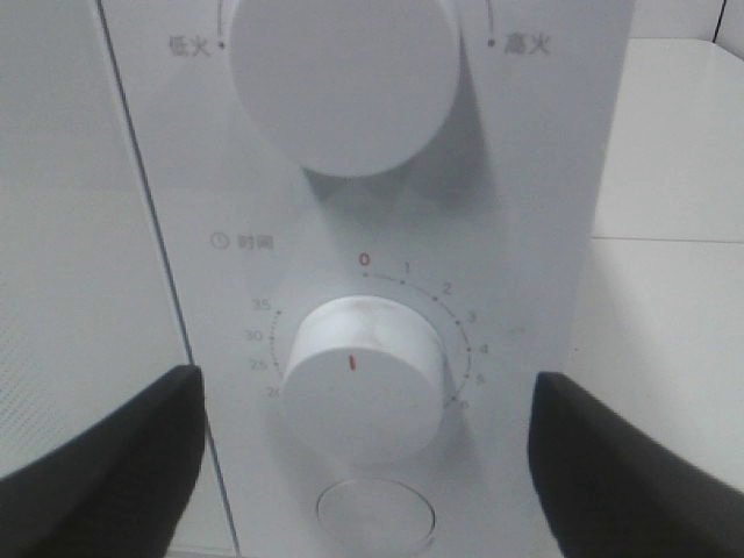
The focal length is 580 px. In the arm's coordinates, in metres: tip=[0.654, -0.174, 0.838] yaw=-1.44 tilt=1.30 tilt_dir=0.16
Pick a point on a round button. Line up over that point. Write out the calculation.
Round button: at (374, 512)
Going straight down, the gripper lands at: (373, 409)
Gap right in the image ≈ -0.003 m
Gap up in the image ≈ 0.015 m, ignoring height (the point only appears below the landing spot because of the viewpoint)
Image right, in the arm's axes = (cos(yaw), sin(yaw)) = (cos(-1.44), sin(-1.44)) = (0.130, -0.991)
Image up, in the arm's axes = (-sin(yaw), cos(yaw)) = (0.991, 0.130)
Move = gap right · image right + gap up · image up = -0.003 · (0.130, -0.991) + 0.015 · (0.991, 0.130) = (0.014, 0.005) m
Target = tip + move = (0.654, -0.174) + (0.014, 0.005) = (0.668, -0.169) m
Distance to move = √(0.014² + 0.005²) = 0.015 m
Lined up before moving (within 0.02 m)? 0.015 < 0.02, so yes
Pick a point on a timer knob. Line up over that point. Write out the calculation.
Timer knob: at (364, 377)
Going straight down, the gripper lands at: (373, 409)
Gap right in the image ≈ -0.001 m
Gap up in the image ≈ 0.004 m
Image right, in the arm's axes = (cos(yaw), sin(yaw)) = (cos(-1.44), sin(-1.44)) = (0.130, -0.991)
Image up, in the arm's axes = (-sin(yaw), cos(yaw)) = (0.991, 0.130)
Move = gap right · image right + gap up · image up = -0.001 · (0.130, -0.991) + 0.004 · (0.991, 0.130) = (0.004, 0.002) m
Target = tip + move = (0.654, -0.174) + (0.004, 0.002) = (0.658, -0.172) m
Distance to move = √(0.004² + 0.002²) = 0.004 m
Lined up before moving (within 0.02 m)? 0.004 < 0.02, so yes
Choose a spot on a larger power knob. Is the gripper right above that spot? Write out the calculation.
Larger power knob: at (344, 69)
Going straight down, the gripper lands at: (373, 409)
Gap right in the image ≈ 0.000 m
Gap up in the image ≈ 0.009 m
Image right, in the arm's axes = (cos(yaw), sin(yaw)) = (cos(-1.44), sin(-1.44)) = (0.130, -0.991)
Image up, in the arm's axes = (-sin(yaw), cos(yaw)) = (0.991, 0.130)
Move = gap right · image right + gap up · image up = 0.000 · (0.130, -0.991) + 0.009 · (0.991, 0.130) = (0.009, 0.001) m
Target = tip + move = (0.654, -0.174) + (0.009, 0.001) = (0.663, -0.173) m
Distance to move = √(0.009² + 0.001²) = 0.009 m
Lined up (within 0.02 m)? 0.009 < 0.02, so yes
